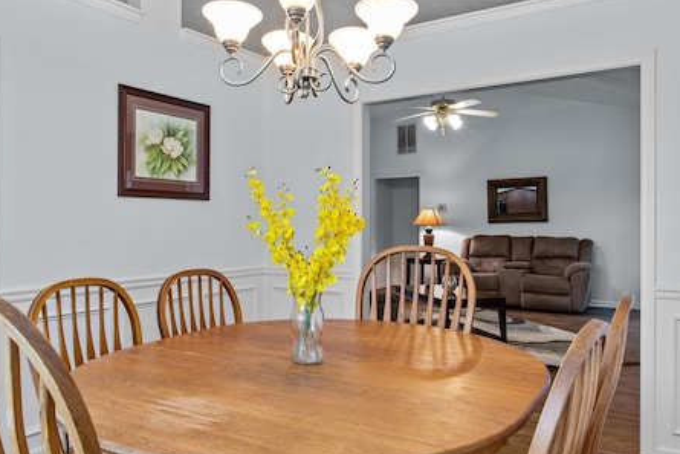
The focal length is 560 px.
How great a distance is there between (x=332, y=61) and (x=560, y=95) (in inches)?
168

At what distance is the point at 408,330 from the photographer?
215cm

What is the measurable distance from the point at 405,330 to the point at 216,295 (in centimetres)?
180

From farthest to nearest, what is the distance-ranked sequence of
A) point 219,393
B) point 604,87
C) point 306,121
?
1. point 604,87
2. point 306,121
3. point 219,393

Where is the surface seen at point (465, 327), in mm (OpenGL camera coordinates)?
(504, -411, -2350)

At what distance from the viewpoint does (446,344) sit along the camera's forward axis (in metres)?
1.93

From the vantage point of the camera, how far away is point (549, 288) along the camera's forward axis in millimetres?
7478

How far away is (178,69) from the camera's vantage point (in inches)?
134

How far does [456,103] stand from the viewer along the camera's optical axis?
6.55 m

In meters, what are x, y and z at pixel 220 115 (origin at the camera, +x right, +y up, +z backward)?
(-0.82, 0.76, -3.76)

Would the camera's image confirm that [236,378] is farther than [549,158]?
No

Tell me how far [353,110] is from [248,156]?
0.83 meters

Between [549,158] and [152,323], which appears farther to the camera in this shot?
[549,158]

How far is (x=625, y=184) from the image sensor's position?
7.85m

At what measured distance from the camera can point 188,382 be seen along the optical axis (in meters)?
1.40

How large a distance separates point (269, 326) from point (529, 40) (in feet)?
7.36

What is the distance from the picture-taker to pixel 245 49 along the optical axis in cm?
407

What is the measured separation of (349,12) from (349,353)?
2.92 metres

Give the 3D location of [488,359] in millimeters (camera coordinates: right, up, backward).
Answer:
(435, -395, -1720)

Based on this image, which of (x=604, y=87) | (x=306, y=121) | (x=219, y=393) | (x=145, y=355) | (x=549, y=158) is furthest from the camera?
(x=549, y=158)

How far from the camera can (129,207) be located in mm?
3072

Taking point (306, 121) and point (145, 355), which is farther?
point (306, 121)

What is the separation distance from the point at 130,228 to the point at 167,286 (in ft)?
3.56
